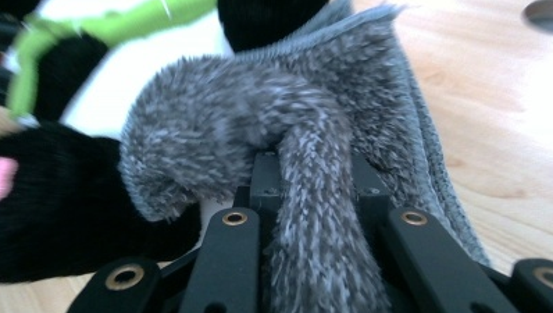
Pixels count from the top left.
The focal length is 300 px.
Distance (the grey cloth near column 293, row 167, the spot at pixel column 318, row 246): 24 mm
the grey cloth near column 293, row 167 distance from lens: 84 mm
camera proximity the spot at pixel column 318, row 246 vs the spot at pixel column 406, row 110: The spot at pixel column 318, row 246
